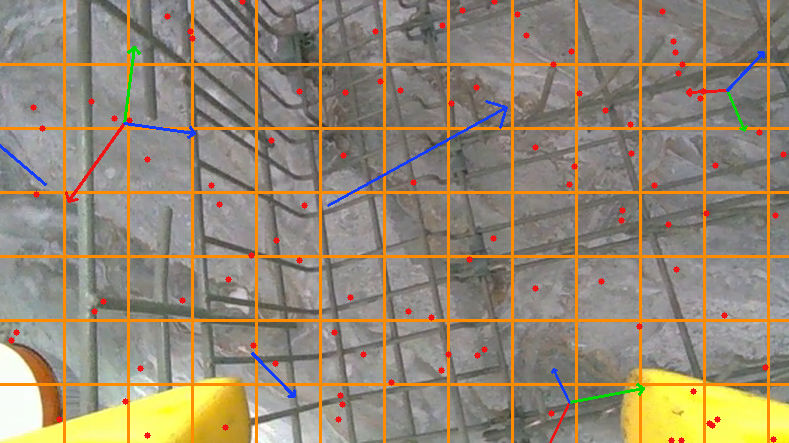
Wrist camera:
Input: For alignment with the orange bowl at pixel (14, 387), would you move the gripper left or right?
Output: Left.
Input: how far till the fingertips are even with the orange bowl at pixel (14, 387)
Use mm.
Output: 206 mm.
